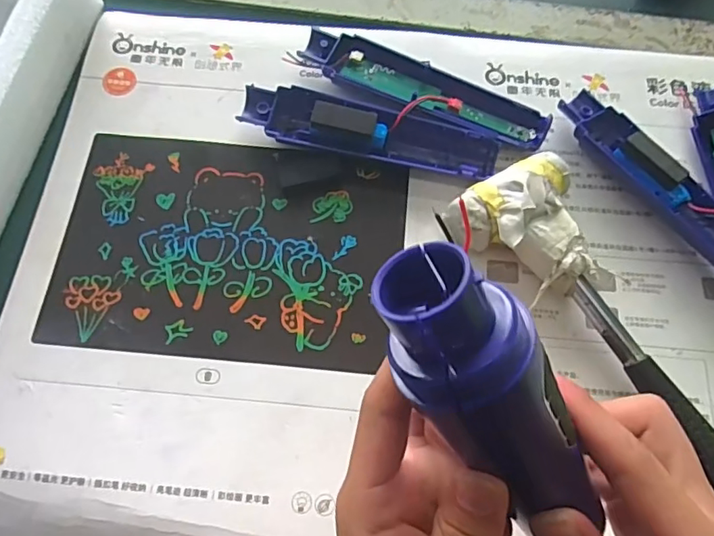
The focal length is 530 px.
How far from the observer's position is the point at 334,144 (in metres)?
0.35

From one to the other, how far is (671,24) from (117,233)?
43.2 cm

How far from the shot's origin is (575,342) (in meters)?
0.32

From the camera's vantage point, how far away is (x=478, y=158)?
353 mm

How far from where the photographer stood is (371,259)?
0.33 metres

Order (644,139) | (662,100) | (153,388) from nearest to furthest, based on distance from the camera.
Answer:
(153,388) → (644,139) → (662,100)

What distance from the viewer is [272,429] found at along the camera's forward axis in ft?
0.96

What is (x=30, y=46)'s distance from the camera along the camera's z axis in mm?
333

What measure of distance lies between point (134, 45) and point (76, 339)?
21.8cm

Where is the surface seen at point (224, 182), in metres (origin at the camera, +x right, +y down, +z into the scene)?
(-0.088, -0.056, 0.350)

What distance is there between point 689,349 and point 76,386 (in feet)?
1.17

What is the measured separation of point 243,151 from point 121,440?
19.3 centimetres

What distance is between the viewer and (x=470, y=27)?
1.322ft

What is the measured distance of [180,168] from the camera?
1.160 ft

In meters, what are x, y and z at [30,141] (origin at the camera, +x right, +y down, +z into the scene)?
(-0.214, -0.083, 0.346)

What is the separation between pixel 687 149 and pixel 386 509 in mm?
324

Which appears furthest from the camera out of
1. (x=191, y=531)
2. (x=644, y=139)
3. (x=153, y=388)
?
(x=644, y=139)

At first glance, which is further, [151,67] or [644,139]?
[151,67]

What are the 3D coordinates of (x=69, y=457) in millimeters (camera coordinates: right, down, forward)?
(-156, 103, 287)

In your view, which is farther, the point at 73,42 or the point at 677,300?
the point at 73,42

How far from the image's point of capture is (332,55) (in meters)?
0.36
